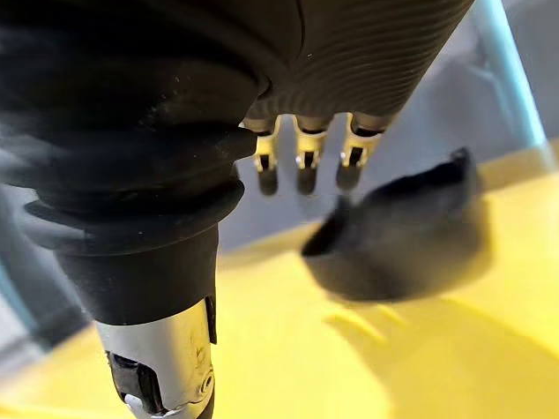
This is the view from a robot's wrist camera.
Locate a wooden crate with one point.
not in frame
what is distance between the spot at pixel [206, 394] and the spot at pixel [218, 396]
(Unit: m) Digits only.
0.088
At which pixel can you see any housing, and how far away, in m?
[403, 235], 0.178m
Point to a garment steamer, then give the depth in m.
not in the image
